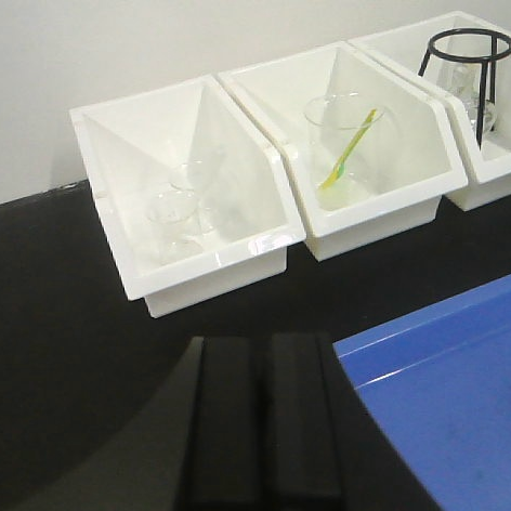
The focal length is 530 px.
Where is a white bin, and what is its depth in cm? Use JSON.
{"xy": [135, 138], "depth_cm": 58.8}
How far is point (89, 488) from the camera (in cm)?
6.6
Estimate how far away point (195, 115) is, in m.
0.60
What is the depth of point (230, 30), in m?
0.63
